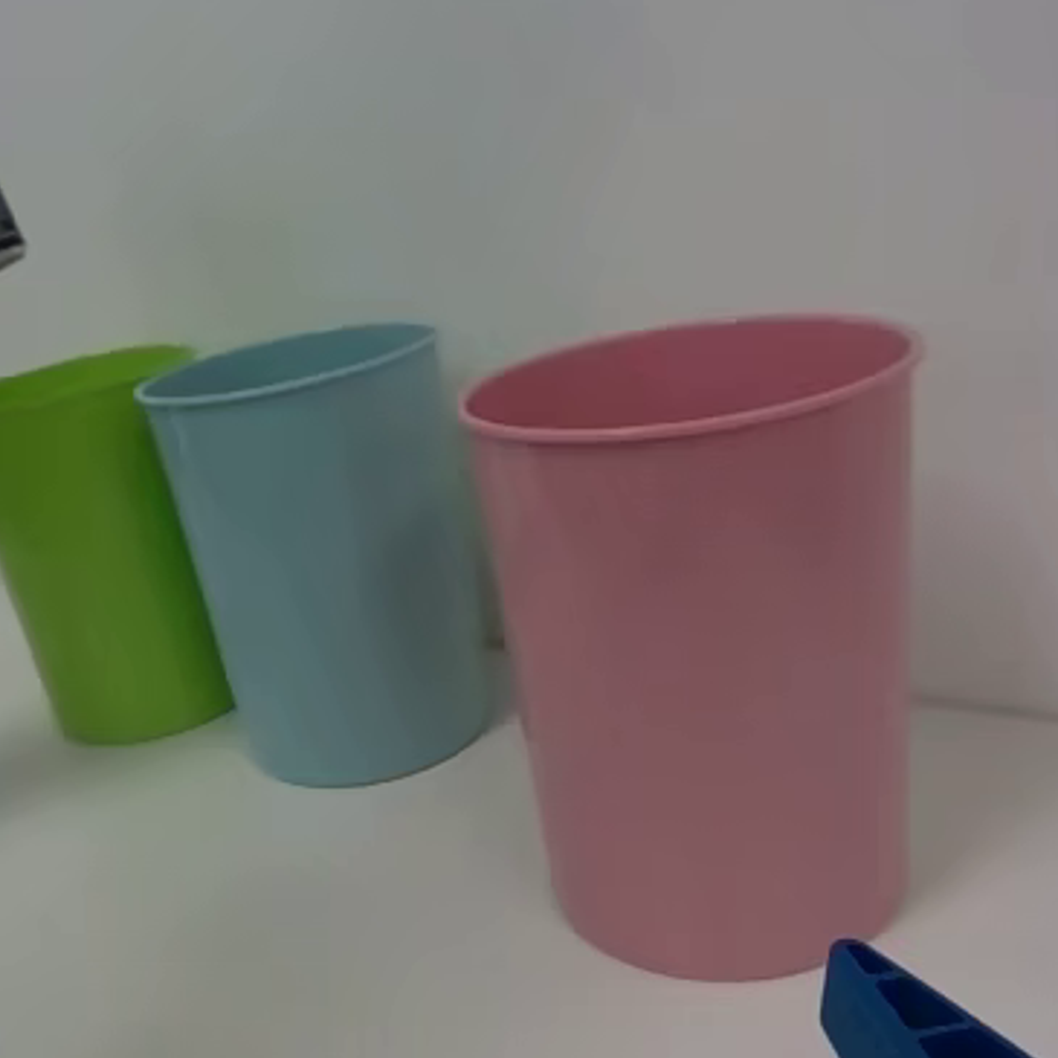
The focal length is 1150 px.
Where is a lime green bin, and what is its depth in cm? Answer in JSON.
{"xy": [76, 502], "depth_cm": 62.7}
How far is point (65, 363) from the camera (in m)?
0.745
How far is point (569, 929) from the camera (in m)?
0.472
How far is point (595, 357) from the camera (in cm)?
46.9
